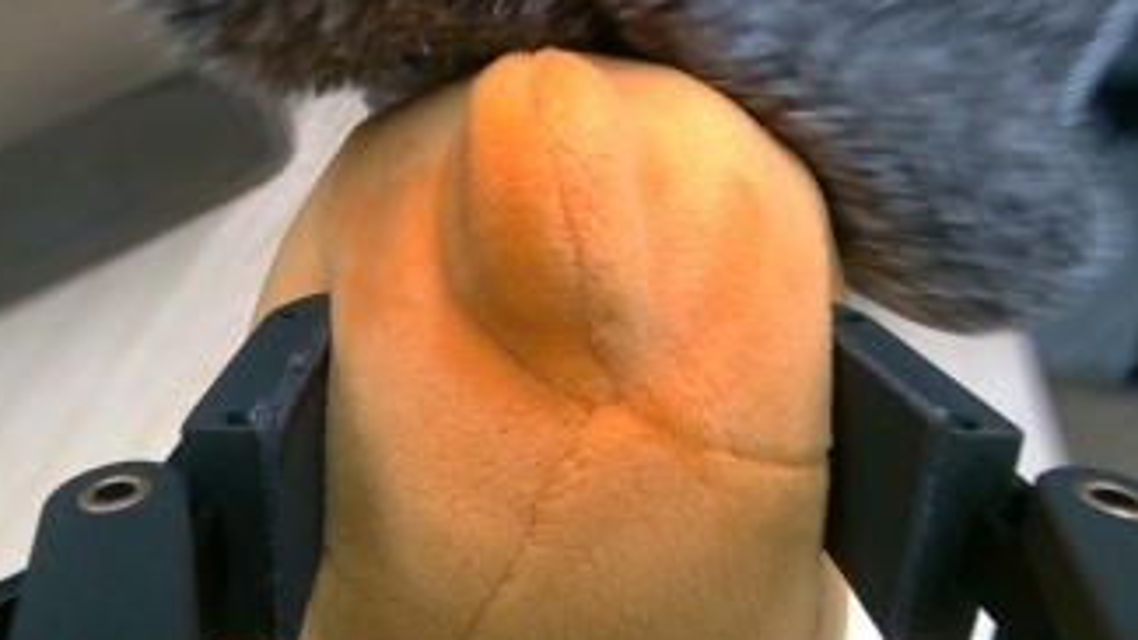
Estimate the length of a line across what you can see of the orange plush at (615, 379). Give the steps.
True span ~ 5.3 cm
Edges: (330, 379), (828, 379)
Span in the image = 828 - 330 = 498 px
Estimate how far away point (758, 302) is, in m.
0.076
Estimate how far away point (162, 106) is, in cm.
30.2
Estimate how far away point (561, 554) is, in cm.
7.0
